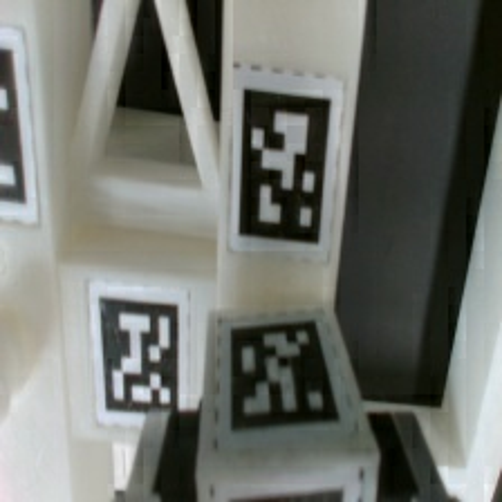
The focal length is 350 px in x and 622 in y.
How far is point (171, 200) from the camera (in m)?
0.125
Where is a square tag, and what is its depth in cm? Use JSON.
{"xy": [285, 126], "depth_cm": 9.3}
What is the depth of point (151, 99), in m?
0.177
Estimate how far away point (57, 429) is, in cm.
13.2
